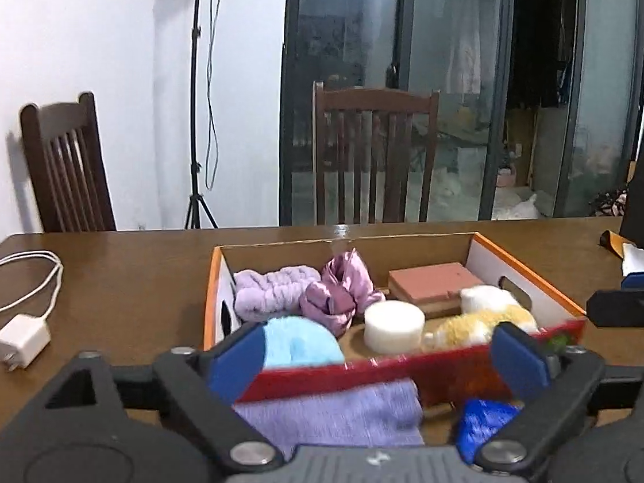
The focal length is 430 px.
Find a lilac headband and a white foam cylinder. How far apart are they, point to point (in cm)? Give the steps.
Lilac headband: at (273, 291), depth ≈ 44.4 cm
White foam cylinder: at (395, 325), depth ≈ 41.1 cm
Offset across the image ≈ 13.1 cm
Depth offset = 44.4 - 41.1 = 3.3 cm
Straight-line distance = sqrt(offset across the image^2 + depth offset^2) = sqrt(13.1^2 + 3.3^2) = 13.5 cm
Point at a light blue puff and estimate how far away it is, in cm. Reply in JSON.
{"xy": [302, 343], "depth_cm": 36.2}
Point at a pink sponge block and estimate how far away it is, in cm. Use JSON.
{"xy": [428, 282], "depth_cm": 49.6}
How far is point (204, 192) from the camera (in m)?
1.908
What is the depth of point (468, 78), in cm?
221.4
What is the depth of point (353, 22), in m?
1.969
